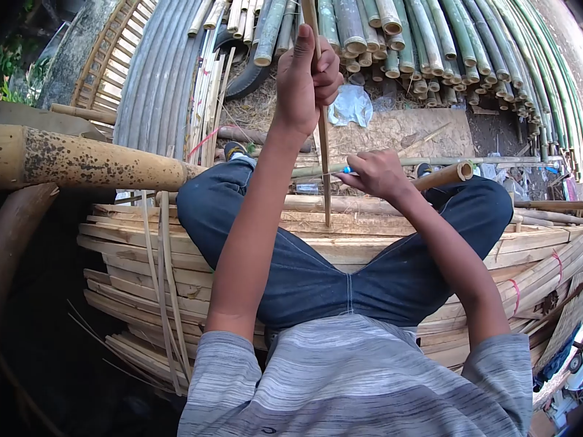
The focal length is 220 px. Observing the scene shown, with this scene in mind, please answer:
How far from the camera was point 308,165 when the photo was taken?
129.3cm

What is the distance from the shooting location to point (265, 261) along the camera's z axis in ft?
0.943

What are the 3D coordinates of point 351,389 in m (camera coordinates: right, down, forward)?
(0.069, 0.203, 0.200)

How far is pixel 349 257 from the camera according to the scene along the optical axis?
53.5cm

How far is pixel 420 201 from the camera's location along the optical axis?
0.337m

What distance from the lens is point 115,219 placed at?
2.460 feet

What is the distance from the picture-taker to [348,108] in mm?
1226

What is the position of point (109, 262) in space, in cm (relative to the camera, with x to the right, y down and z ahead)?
(-77.1, 19.0, 70.2)

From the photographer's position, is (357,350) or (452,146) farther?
(452,146)

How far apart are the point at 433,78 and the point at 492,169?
88.2 centimetres

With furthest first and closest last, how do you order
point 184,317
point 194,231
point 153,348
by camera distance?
point 153,348
point 184,317
point 194,231

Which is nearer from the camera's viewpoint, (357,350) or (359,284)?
(357,350)

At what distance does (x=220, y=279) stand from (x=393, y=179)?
306mm

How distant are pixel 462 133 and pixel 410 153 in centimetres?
56.4

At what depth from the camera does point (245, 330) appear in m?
0.279

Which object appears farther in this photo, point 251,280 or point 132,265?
point 132,265

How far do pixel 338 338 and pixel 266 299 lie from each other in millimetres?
166

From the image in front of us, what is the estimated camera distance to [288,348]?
309 mm

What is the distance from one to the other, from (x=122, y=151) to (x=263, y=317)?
17.14 inches

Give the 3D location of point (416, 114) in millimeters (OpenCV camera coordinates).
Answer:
(831, -690, 1202)

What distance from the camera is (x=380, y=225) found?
2.012 feet

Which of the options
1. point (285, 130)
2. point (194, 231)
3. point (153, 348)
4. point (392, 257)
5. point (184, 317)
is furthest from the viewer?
point (153, 348)

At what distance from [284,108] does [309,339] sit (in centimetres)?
35.4
